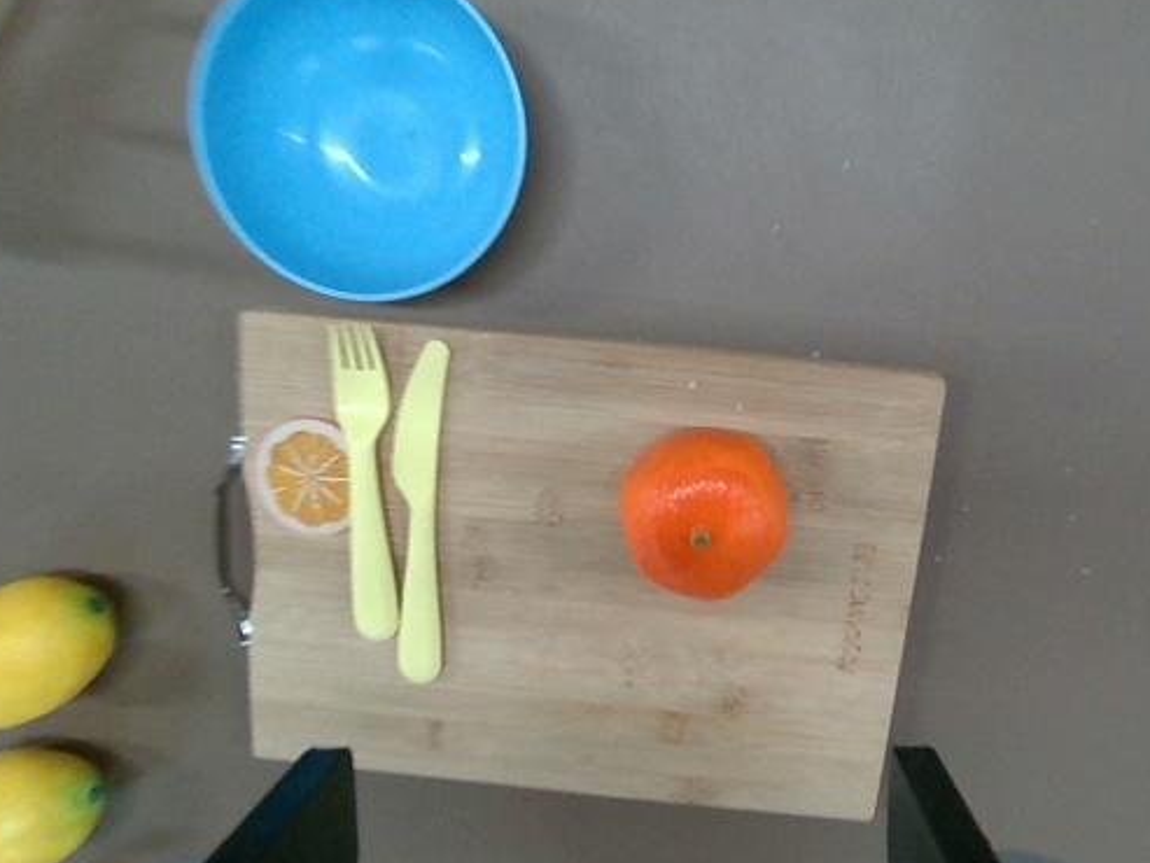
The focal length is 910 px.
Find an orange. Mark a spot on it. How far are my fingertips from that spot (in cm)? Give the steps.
Where the fingertips would meet: at (624, 767), depth ≈ 16.4 cm
Orange: at (703, 495), depth ≈ 37.2 cm
Forward = object depth - fingertip depth = 37.2 - 16.4 = 20.8 cm
Right of the fingertips ≈ 1.9 cm
Down from the fingertips ≈ -3.3 cm
Distance = sqrt(forward^2 + right^2 + down^2) = sqrt(20.8^2 + 1.9^2 + (-3.3)^2) = 21.1 cm
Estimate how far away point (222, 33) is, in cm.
34.7
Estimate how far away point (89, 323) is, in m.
0.43
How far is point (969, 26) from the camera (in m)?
0.39
